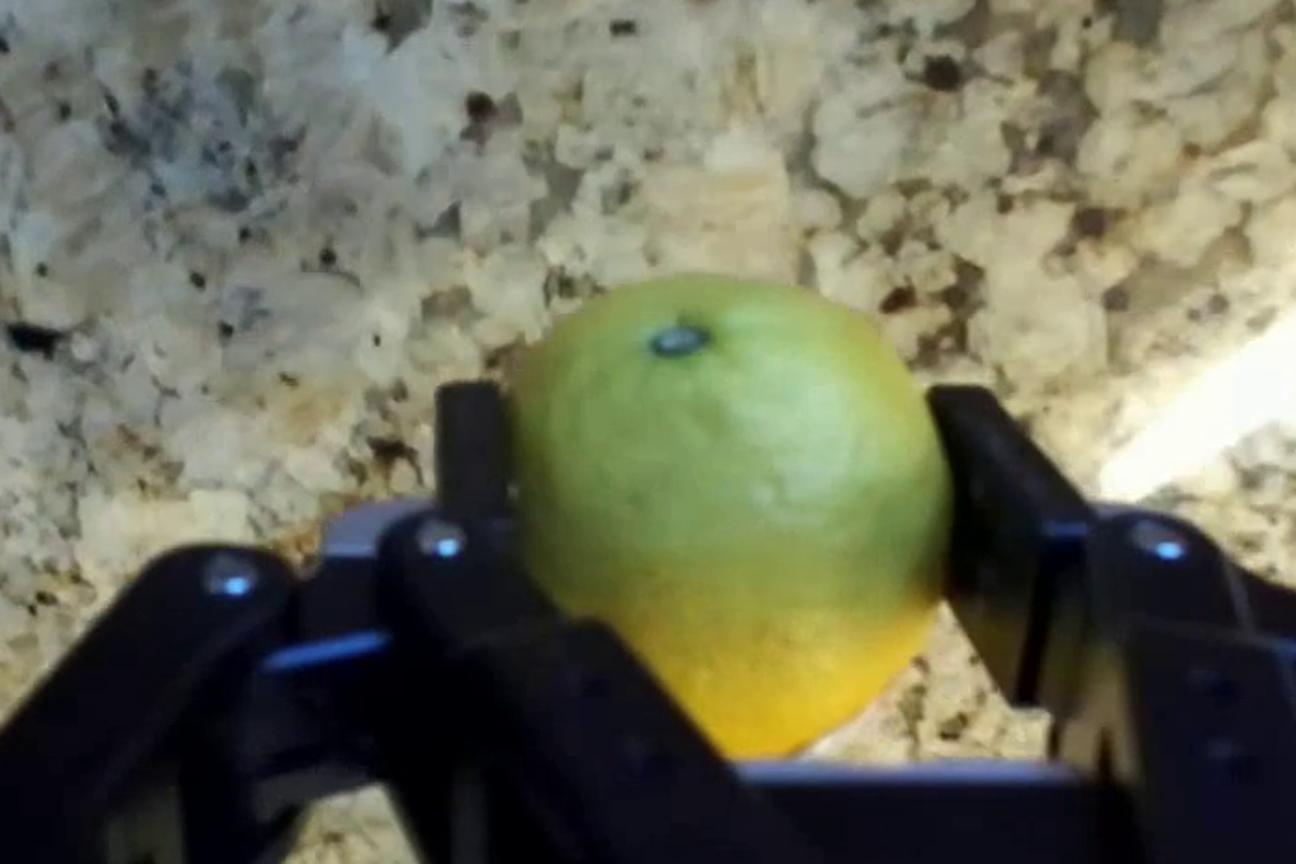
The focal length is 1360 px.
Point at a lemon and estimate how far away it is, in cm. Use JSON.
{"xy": [731, 473], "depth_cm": 14.3}
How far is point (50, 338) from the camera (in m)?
0.257
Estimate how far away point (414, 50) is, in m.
0.228
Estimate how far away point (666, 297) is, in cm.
15.8
